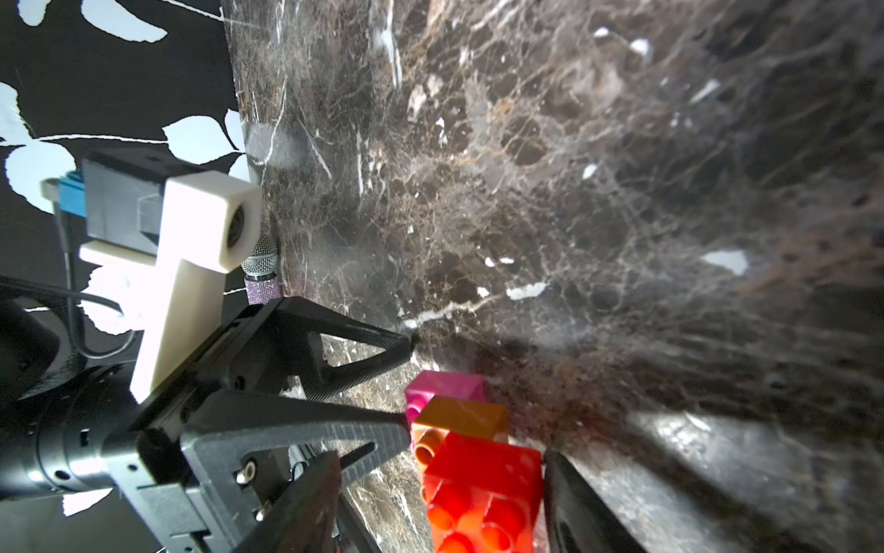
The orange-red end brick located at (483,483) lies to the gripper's right.
